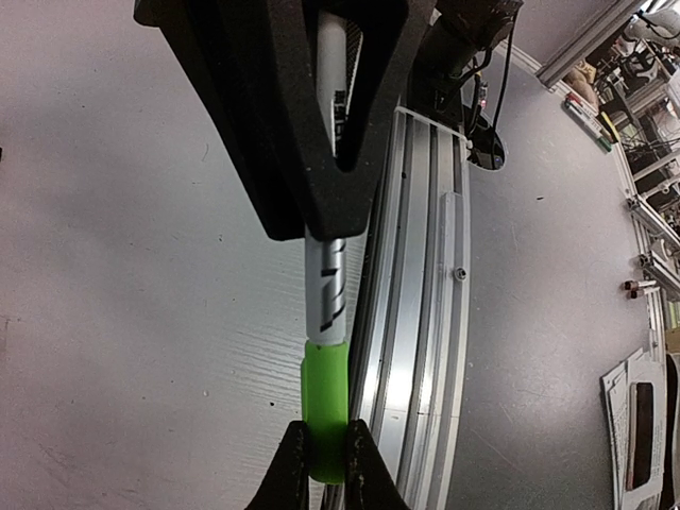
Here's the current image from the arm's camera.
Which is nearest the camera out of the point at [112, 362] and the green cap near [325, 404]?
the green cap near [325, 404]

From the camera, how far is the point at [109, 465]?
0.175m

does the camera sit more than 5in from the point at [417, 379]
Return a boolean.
true

